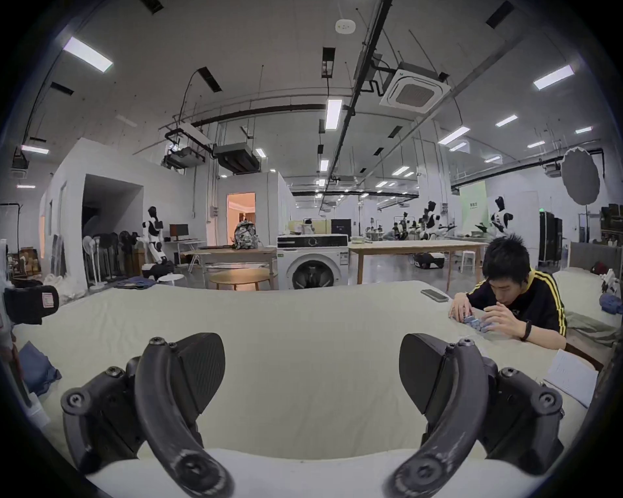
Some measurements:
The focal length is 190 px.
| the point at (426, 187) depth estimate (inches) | 220.2 |
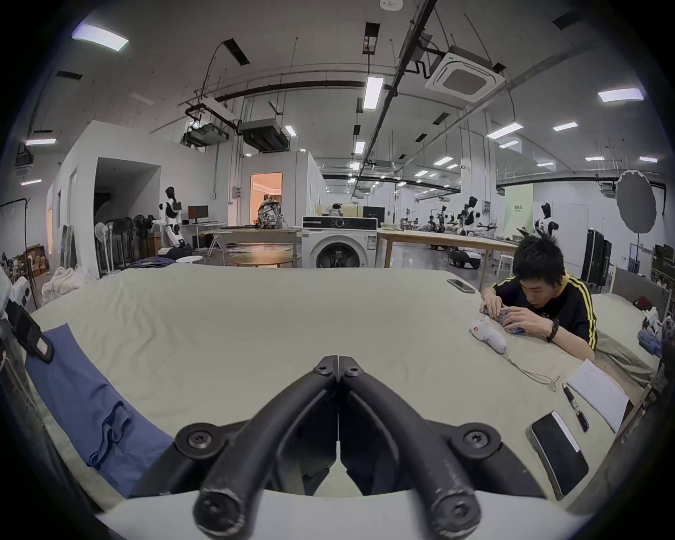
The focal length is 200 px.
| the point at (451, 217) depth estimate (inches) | 240.4 |
